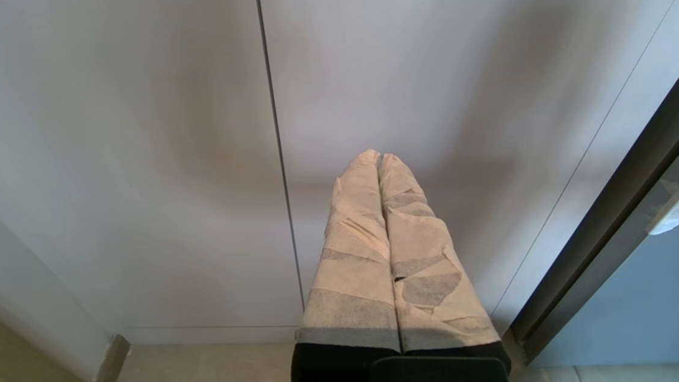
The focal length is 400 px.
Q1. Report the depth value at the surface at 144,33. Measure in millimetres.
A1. 427 mm or so.

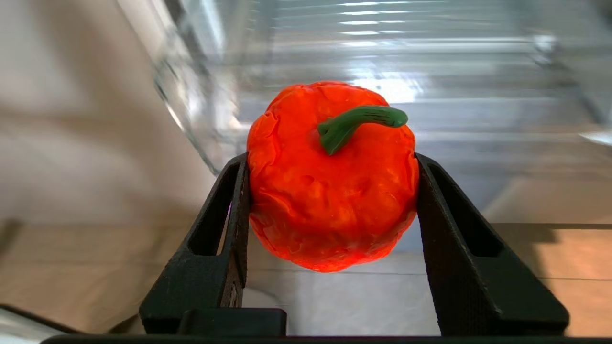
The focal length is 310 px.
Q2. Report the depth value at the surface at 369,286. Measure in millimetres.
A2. 1032 mm or so.

